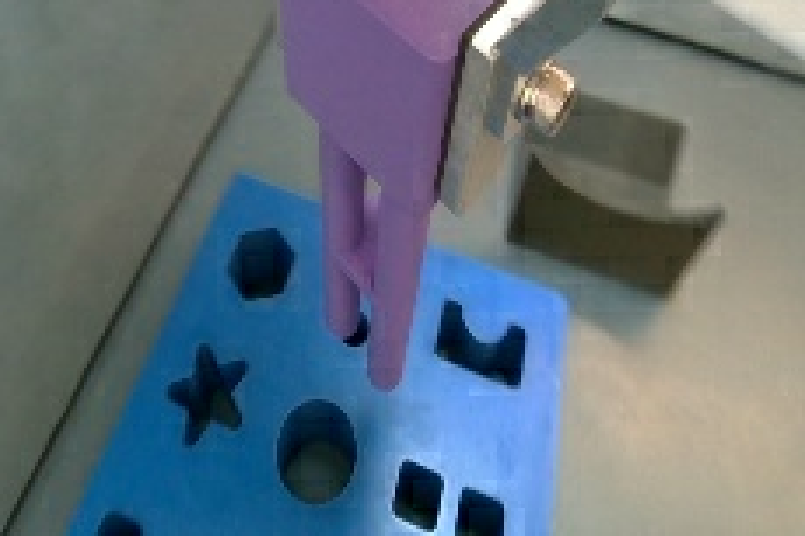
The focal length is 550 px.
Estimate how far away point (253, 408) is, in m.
0.301
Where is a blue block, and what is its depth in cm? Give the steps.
Position in the image: (439, 530)
Opposite edges: (128, 412), (553, 445)
Apparent size = sqrt((553 - 128)^2 + (445 - 412)^2) = 426 px
Actual size: about 23.1 cm
Distance from the camera = focal length * actual size / apparent size = 550 * 23.1 / 426 = 29.8 cm
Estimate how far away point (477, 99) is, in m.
0.123
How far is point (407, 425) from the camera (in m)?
0.297
